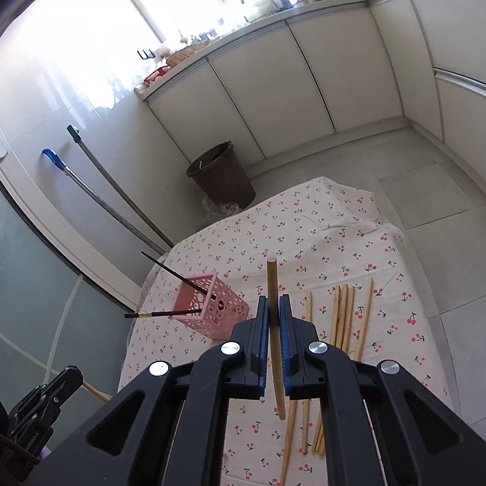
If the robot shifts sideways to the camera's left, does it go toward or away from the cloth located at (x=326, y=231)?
Away from

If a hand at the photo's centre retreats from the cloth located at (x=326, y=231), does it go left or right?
Left

